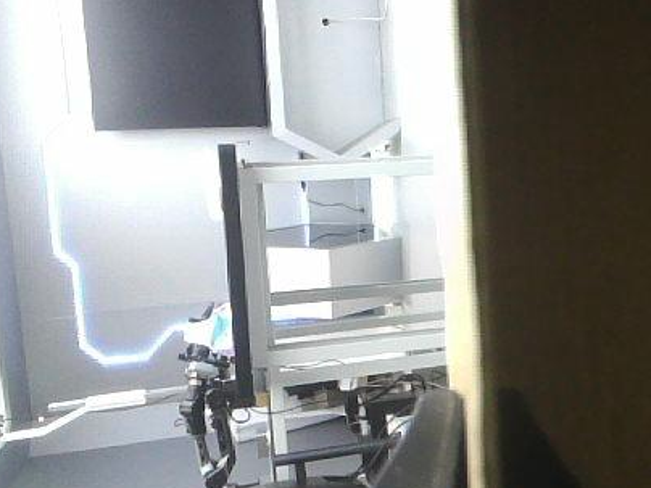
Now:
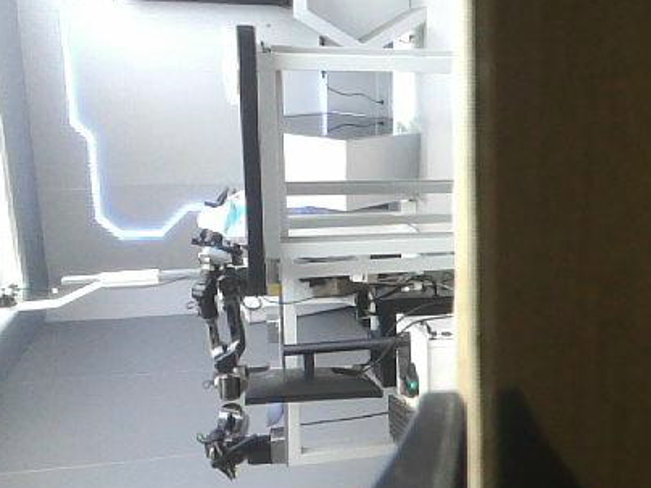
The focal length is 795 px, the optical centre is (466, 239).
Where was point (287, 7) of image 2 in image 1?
[265, 127]
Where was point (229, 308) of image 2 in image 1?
[218, 423]
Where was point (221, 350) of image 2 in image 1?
[211, 467]
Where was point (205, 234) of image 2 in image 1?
[192, 349]
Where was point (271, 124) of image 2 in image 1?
[254, 236]
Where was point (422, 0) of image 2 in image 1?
[396, 112]
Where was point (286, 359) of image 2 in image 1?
[276, 471]
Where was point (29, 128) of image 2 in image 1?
[13, 260]
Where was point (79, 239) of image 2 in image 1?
[64, 367]
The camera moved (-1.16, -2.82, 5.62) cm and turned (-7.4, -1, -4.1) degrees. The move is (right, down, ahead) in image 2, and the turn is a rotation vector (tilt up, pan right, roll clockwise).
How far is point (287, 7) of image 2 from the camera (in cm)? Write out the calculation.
Same point in image 1: (265, 127)
Lens distortion: small
With the camera's turn undone = (265, 127) rotated by (7.4, 1, 4.1) degrees = (287, 6)
Shift in y = 6 - 7 = -1 px, too small to triangulate
Depth by eye ≈ 475.2 cm
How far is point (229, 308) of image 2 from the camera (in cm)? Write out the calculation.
Same point in image 1: (218, 423)
Lens distortion: small
With the camera's turn undone = (218, 423) rotated by (7.4, 1, 4.1) degrees = (229, 300)
Shift in y = 300 - 308 = -8 px, too small to triangulate
Depth by eye ≈ 265.6 cm
